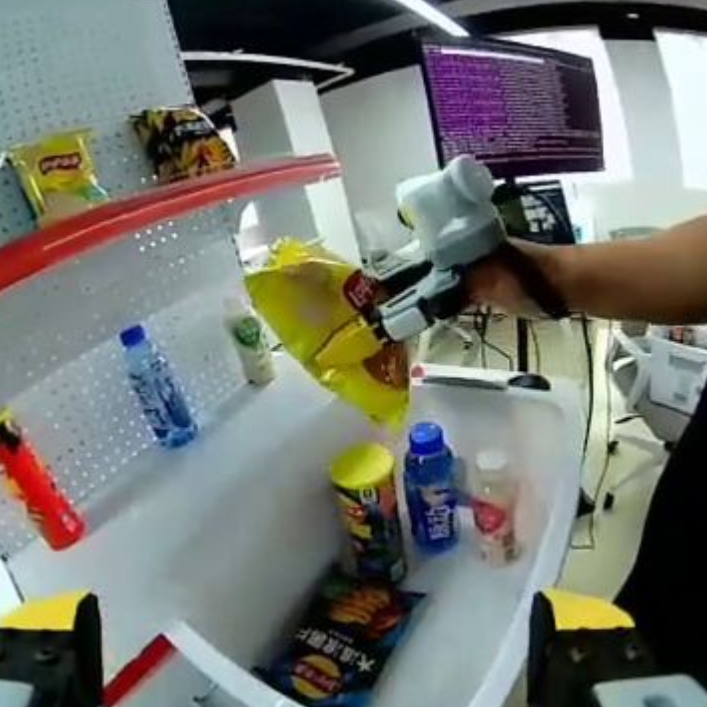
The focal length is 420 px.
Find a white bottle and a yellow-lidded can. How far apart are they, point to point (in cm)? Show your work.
White bottle: pixel (492, 486), depth ≈ 43.4 cm
Yellow-lidded can: pixel (364, 466), depth ≈ 45.0 cm
Offset in the image plane ≈ 14.7 cm
Depth offset = 45.0 - 43.4 = 1.6 cm
Distance = √(offset in the image plane² + depth offset²) = √(14.7² + 1.6²) = 14.8 cm
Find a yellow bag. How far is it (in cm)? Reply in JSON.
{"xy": [306, 292], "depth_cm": 31.6}
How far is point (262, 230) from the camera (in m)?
4.649
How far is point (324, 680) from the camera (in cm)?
38.1
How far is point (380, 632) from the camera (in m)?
0.430
